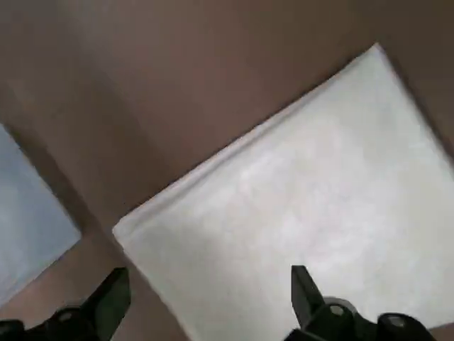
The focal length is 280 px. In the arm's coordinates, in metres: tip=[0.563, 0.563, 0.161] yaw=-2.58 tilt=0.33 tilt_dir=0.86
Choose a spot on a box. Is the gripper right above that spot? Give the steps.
Box: pixel (28, 221)
Where the gripper would land: (264, 194)
Offset right in the picture ≈ -0.349 m
Offset up in the picture ≈ -0.069 m
Picture right, in the arm's axes = (cos(yaw), sin(yaw)) = (cos(-2.58), sin(-2.58)) = (-0.846, -0.533)
Picture up, in the arm's axes = (-sin(yaw), cos(yaw)) = (0.533, -0.846)
Move = offset right · picture right + offset up · picture up = -0.349 · (-0.846, -0.533) + (-0.069) · (0.533, -0.846) = (0.258, 0.244) m
New position = tip + move = (0.563, 0.563) + (0.258, 0.244) = (0.821, 0.807) m
Length of the move = √(0.258² + 0.244²) = 0.355 m
Lined up (within 0.02 m)? 0.355 ≥ 0.02, so no
